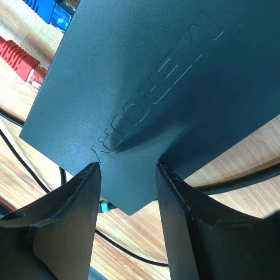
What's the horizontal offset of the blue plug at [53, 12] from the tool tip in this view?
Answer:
Close to 1.5 inches left.
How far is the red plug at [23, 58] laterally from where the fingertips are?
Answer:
From here, 2.5 inches left.
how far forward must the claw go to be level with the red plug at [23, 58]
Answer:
Still 1.9 inches.
